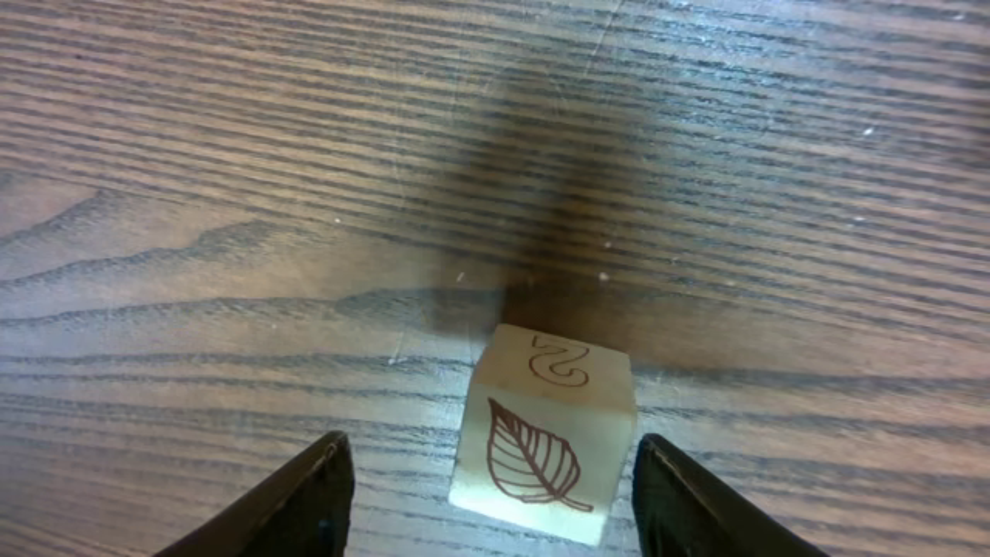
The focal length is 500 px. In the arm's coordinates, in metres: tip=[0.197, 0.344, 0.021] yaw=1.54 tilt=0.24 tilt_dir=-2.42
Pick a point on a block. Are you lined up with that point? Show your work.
Block: at (548, 424)
Going straight down, the gripper lands at: (489, 460)
Error right in the picture ≈ 0.011 m
Error up in the picture ≈ 0.009 m
Picture right, in the arm's axes = (cos(yaw), sin(yaw)) = (cos(1.54), sin(1.54)) = (0.031, 1.000)
Picture up, in the arm's axes = (-sin(yaw), cos(yaw)) = (-1.000, 0.031)
Move = error right × picture right + error up × picture up = 0.011 × (0.031, 1.000) + 0.009 × (-1.000, 0.031) = (-0.009, 0.011) m
New position = tip + move = (0.197, 0.344) + (-0.009, 0.011) = (0.188, 0.355) m
Distance to move = √((-0.009)² + 0.011²) = 0.014 m
Lined up (within 0.02 m)? 0.014 < 0.02, so yes
